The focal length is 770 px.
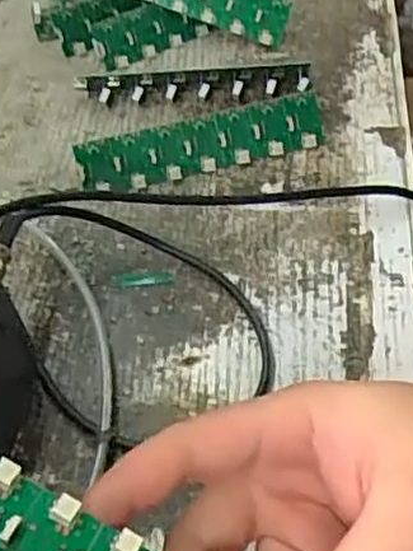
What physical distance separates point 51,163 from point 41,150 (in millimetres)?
14

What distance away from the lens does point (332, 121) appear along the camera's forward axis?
437mm

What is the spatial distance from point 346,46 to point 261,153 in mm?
113

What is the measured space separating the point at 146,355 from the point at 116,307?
1.27 inches

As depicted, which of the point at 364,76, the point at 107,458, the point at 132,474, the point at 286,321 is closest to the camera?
the point at 132,474

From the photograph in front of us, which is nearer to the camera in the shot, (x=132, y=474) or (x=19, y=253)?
(x=132, y=474)

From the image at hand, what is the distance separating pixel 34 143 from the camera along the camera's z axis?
44.7 cm

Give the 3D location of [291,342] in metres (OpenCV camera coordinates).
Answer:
(0.040, 0.031, 0.356)

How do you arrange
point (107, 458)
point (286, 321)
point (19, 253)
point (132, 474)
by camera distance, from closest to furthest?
1. point (132, 474)
2. point (107, 458)
3. point (286, 321)
4. point (19, 253)

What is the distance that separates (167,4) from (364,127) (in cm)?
15.2

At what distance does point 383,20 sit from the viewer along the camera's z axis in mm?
491

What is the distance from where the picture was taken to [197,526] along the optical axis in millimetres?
244

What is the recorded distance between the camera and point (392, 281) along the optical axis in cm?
37.1

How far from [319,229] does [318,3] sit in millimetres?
203

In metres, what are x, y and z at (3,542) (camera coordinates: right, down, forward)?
(-0.054, 0.071, 0.211)

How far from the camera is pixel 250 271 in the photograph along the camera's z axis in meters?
0.381

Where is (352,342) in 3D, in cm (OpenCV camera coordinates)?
(6.7, 3.1, 35.2)

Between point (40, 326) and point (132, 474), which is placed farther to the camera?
point (40, 326)

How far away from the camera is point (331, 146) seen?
0.428 meters

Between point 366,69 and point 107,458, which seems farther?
point 366,69

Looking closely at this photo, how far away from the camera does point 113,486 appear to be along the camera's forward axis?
0.751 ft

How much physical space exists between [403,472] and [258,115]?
0.813 ft

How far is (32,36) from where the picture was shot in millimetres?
507
